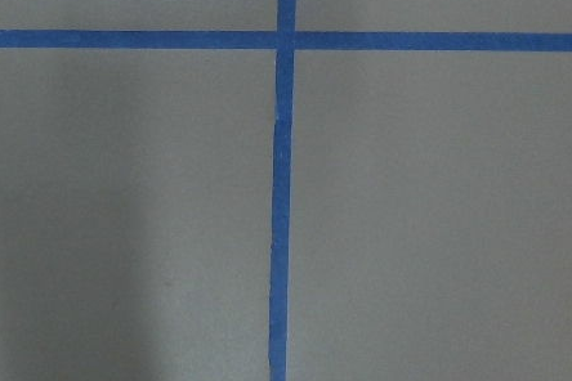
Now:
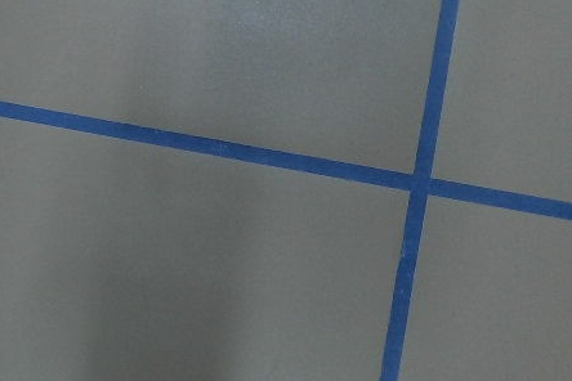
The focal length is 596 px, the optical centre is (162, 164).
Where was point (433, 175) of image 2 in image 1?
[297, 28]
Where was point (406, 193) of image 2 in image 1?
[272, 52]
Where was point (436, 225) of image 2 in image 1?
[306, 81]
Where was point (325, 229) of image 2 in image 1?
[196, 105]
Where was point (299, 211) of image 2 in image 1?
[167, 91]
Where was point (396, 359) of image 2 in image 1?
[285, 222]
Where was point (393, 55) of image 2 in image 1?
out of view
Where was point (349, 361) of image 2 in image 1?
[240, 232]
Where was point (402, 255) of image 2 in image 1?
[277, 117]
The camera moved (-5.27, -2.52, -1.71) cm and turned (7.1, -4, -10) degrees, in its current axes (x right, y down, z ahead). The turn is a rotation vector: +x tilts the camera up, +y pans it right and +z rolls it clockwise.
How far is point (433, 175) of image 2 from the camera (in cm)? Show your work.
Match in image 1: (297, 28)
Lens distortion: small
Without the rotation = (297, 28) rotated by (-7.1, 4, 10) degrees = (354, 131)
Disparity in x = 354 - 433 = -79 px
Pixels from centre = 354 - 162 = 192 px
Depth = (focal length × move right - pixels from centre × move ahead) / disparity = (596 × (-5.27) - 192 × (-1.71)) / (-79) = (-3140.92 - (-328.32)) / (-79) = -2812.6 / (-79) = 35.6 cm
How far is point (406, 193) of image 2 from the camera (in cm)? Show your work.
Match in image 1: (272, 52)
Lens distortion: small
Without the rotation = (272, 52) rotated by (-7.1, 4, 10) degrees = (325, 150)
Disparity in x = 325 - 406 = -81 px
Pixels from centre = 325 - 162 = 163 px
Depth = (focal length × move right - pixels from centre × move ahead) / disparity = (596 × (-5.27) - 163 × (-1.71)) / (-81) = (-3140.92 - (-278.73)) / (-81) = -2862.19 / (-81) = 35.3 cm
